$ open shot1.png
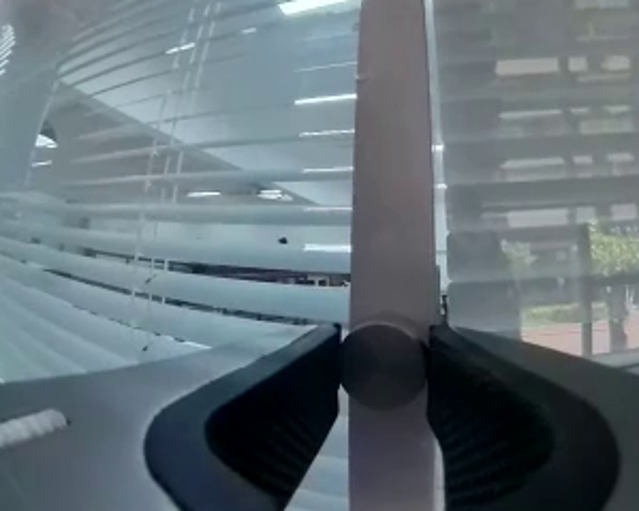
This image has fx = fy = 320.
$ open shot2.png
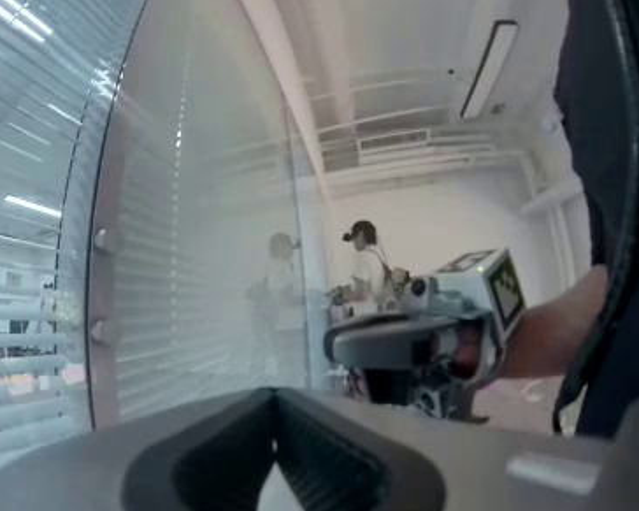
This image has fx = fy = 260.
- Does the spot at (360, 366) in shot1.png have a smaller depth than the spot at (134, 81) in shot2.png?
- yes
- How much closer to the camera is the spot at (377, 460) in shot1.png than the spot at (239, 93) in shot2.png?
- 25.8 inches
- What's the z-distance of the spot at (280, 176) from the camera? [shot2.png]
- roughly 43.6 inches
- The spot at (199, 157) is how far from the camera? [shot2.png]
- roughly 19.1 inches
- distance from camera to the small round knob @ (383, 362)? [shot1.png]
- roughly 3.5 inches
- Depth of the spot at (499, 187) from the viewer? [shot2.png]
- roughly 134.8 inches
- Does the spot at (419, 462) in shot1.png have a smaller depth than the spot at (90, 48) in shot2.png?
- yes
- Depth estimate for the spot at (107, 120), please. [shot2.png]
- roughly 9.6 inches
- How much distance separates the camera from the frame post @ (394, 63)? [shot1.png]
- roughly 3.7 inches
